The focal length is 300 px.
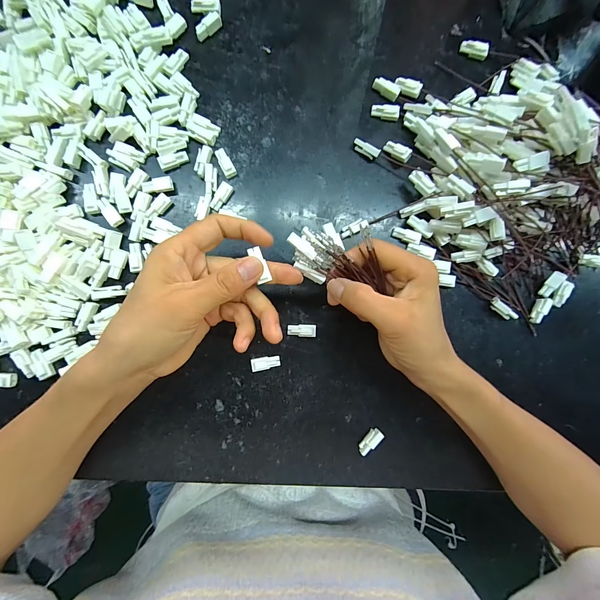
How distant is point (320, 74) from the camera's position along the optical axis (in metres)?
0.281

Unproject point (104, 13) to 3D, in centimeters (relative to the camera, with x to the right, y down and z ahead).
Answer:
(-16.6, -24.2, 25.5)

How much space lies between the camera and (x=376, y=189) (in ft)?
0.923

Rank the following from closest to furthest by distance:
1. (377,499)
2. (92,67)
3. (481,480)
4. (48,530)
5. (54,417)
(54,417) < (92,67) < (481,480) < (377,499) < (48,530)

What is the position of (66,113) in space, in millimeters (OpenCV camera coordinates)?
(-193, -154, 249)

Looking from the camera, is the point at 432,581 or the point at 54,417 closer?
the point at 54,417

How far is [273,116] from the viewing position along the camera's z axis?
275mm

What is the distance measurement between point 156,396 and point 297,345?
130 mm

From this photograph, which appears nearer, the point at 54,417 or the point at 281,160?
the point at 54,417

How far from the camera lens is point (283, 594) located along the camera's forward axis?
19.6 cm

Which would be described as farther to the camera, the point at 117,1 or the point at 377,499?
the point at 377,499

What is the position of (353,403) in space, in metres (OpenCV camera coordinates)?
(0.049, 0.094, 0.274)

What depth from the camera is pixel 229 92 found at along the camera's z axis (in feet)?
0.896

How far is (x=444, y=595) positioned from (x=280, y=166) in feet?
1.163

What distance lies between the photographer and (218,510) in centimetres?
29.1

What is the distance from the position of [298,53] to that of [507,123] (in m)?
0.192

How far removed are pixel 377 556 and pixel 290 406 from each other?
12.7 centimetres

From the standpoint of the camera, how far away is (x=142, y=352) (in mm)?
175

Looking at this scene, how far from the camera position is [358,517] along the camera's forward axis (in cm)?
31.7

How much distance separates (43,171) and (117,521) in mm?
1156

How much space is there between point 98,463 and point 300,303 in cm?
21.7

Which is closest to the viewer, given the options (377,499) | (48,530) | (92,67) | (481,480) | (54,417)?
(54,417)

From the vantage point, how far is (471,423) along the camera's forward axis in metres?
0.235
